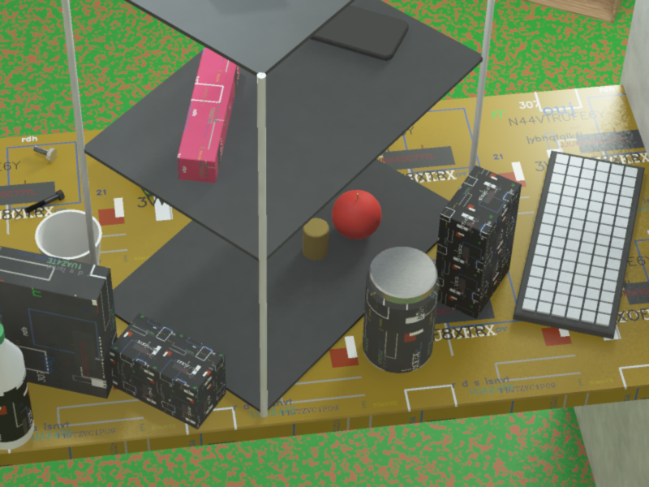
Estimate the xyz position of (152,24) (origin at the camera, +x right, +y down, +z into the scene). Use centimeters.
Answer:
(-34.6, -44.1, 381.0)

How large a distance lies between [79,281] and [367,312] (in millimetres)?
356

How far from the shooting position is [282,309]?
7.940ft

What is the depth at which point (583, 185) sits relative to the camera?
100.73 inches

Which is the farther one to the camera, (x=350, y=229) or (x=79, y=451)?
(x=350, y=229)

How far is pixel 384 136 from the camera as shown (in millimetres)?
2230

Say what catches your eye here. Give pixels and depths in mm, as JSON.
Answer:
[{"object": "jar", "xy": [400, 309], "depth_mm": 2262}, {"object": "cylinder", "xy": [315, 239], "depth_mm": 2443}]

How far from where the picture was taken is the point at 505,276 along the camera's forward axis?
2.472 metres

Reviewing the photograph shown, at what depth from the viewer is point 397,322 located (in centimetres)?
228.1

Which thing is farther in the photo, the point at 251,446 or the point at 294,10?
the point at 251,446

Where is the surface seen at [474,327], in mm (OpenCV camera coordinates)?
(191, 107, 2414)

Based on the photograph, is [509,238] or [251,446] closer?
[509,238]

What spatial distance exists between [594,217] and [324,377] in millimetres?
444

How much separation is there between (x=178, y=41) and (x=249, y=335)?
1.494 m

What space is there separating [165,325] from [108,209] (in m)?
0.220

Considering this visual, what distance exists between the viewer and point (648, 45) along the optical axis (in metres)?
2.568

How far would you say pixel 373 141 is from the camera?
2.225 meters

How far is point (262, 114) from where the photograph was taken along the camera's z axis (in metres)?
1.921
